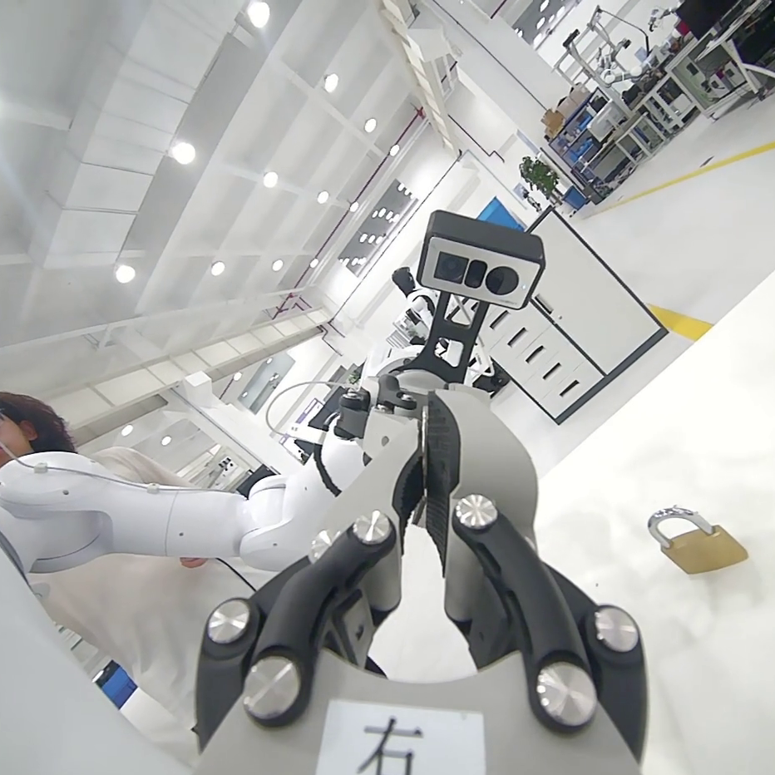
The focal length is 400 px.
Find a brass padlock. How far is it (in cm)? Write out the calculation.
Pixel: (701, 550)
Edges: (658, 510), (723, 567)
Size in pixels = √((723 - 658)² + (567 - 510)²) = 86 px
Actual size ≈ 5.6 cm
Depth = focal length · actual size / size in pixels = 400 · 5.6 / 86 = 26.0 cm
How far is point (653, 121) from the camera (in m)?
4.31
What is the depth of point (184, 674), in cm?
86.6
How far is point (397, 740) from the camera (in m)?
0.05
